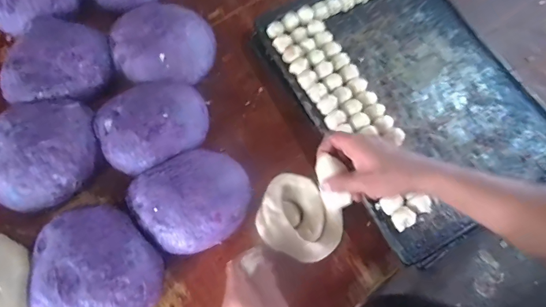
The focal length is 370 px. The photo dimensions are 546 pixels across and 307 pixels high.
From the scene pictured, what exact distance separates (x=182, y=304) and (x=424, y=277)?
0.327 metres

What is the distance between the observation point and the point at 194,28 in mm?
586

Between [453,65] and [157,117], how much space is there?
0.479 metres

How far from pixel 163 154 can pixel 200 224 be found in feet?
0.374

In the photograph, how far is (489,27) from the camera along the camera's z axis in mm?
682

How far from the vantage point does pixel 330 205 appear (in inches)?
20.06

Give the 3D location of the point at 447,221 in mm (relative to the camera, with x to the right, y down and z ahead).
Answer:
(237, 92, 498)

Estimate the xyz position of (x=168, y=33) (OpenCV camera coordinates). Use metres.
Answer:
(-0.162, -0.187, 0.568)

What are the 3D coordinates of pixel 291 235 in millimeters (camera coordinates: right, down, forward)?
(24, 110, 492)

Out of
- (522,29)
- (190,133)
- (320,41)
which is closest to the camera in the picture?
(190,133)

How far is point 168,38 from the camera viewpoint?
56.4 cm

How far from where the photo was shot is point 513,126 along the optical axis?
557 mm

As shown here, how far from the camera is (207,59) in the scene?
0.596m

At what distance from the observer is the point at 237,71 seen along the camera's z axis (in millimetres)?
607

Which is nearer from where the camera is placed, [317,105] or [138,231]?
[138,231]

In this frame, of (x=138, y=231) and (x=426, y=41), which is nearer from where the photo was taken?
(x=138, y=231)

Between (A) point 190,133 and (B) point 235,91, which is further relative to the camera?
(B) point 235,91

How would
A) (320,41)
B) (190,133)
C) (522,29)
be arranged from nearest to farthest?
(190,133) < (320,41) < (522,29)

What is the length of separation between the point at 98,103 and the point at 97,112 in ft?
0.060

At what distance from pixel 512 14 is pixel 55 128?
0.797 m

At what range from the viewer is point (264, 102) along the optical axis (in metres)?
0.592

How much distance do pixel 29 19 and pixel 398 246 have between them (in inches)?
26.30

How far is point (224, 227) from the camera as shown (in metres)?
0.497
